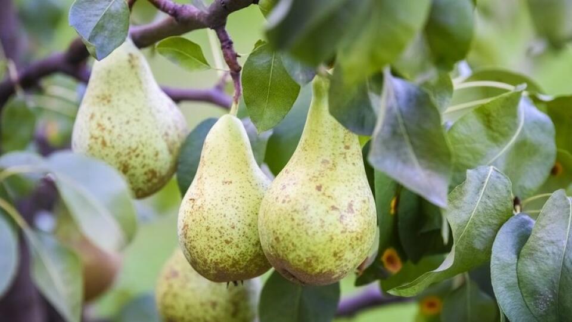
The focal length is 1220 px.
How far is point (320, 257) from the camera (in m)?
0.68
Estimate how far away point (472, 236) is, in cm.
74.0
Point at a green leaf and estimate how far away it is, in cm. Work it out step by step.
Pixel: (411, 141)
Opposite edges: (387, 72), (434, 203)
Apparent span = √((434 - 387)² + (203 - 72)²) = 139 px
Physical span ≈ 7.1 cm
Depth = focal length × physical span / apparent span = 1220 × 7.1 / 139 = 62.3 cm
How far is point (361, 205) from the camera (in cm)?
69.5
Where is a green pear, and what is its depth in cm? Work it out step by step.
Pixel: (319, 203)
Opposite edges: (311, 284), (328, 81)
Apparent span = √((328 - 311)² + (284 - 81)²) = 204 px
Physical span ≈ 11.5 cm
Depth = focal length × physical span / apparent span = 1220 × 11.5 / 204 = 68.8 cm
